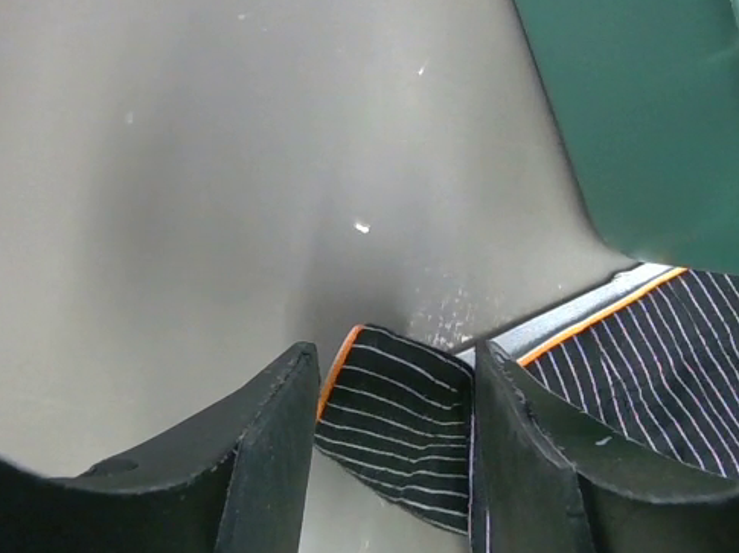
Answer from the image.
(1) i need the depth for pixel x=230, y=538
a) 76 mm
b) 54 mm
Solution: a
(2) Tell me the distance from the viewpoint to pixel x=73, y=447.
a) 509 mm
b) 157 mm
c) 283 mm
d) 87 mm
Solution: b
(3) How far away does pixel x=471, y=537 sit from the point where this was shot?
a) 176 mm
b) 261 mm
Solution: a
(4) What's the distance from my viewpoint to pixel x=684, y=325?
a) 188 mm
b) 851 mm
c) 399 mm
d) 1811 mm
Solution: a
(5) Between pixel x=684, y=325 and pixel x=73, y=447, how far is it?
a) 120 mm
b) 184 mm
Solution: b
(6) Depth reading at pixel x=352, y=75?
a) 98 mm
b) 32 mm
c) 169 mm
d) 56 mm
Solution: c
